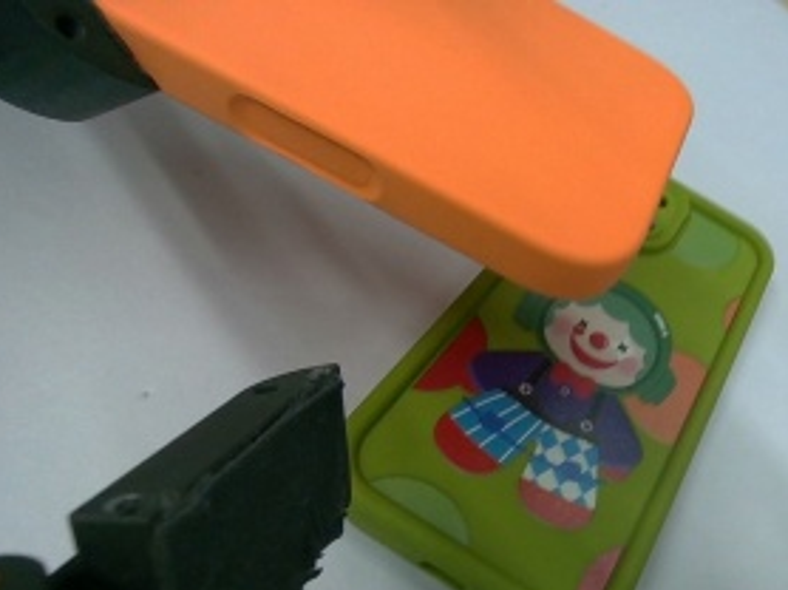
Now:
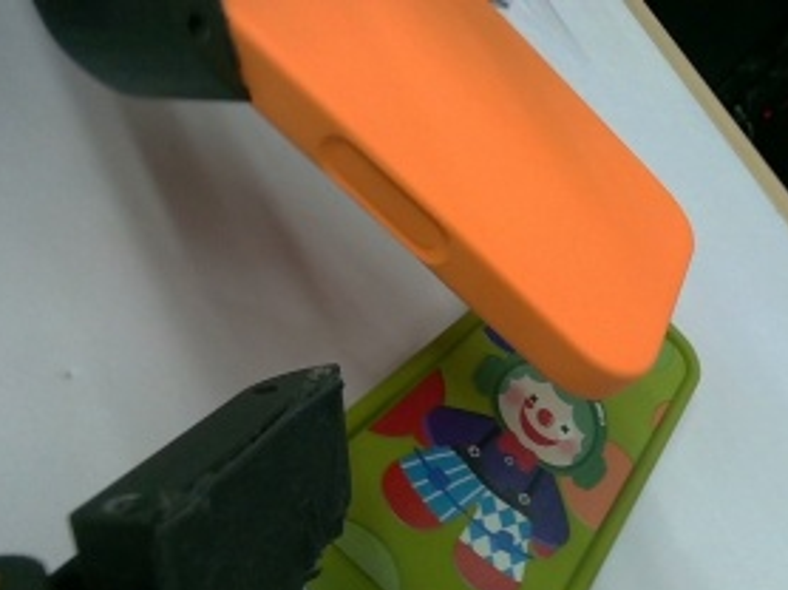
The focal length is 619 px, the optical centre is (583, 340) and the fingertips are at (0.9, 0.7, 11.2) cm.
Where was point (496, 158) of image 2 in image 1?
[425, 78]
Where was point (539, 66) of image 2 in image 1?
out of view
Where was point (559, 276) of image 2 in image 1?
[513, 181]
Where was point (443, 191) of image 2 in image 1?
[362, 126]
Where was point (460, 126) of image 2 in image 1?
[379, 56]
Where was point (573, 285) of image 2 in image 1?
[532, 187]
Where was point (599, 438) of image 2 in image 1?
[663, 350]
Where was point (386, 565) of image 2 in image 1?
[451, 514]
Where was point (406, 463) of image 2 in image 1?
[456, 413]
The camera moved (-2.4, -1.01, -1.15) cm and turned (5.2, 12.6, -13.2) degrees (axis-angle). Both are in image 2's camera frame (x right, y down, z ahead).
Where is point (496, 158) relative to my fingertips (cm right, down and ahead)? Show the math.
Match in image 1: (425, 78)
Lens distortion: small
With the camera's turn undone = (425, 78) rotated by (-5.2, -12.6, 13.2) degrees = (342, 80)
Parallax in x = 342 - 496 = -154 px
Pixels from centre = 342 - 583 = -241 px
Depth = (focal length * move right - pixels from centre * move ahead) / parallax = (619 * (-2.4) - (-241) * (-1.15)) / (-154) = (-1485.6 - 277.15) / (-154) = -1762.75 / (-154) = 11.4 cm
Right of the camera = (x - centre x) * depth / focal length = (496 - 583) * 11.4 / 619 = -1.6 cm
Down from the camera = (y - centre y) * depth / focal length = (158 - 340) * 11.4 / 619 = -3.4 cm
Offset = (right, down, depth) - fingertips = (-1.6, -3.4, 11.4) - (0.9, 0.7, 11.2) = (-2.5, -4.1, 0.2) cm
Would closing now pinch that exact spot? no
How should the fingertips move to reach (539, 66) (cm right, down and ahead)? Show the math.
Match in image 1: out of view, so can't triangulate
Depth by eye ~ 14.7 cm
Right of the camera = (x - centre x) * depth / focal length = (539 - 583) * 14.7 / 619 = -1.0 cm
Down from the camera = (y - centre y) * depth / focal length = (66 - 340) * 14.7 / 619 = -6.5 cm
Offset = (right, down, depth) - fingertips = (-1.0, -6.5, 14.7) - (0.9, 0.7, 11.2) = (-1.9, -7.2, 3.5) cm
Would closing now pinch that exact spot? no
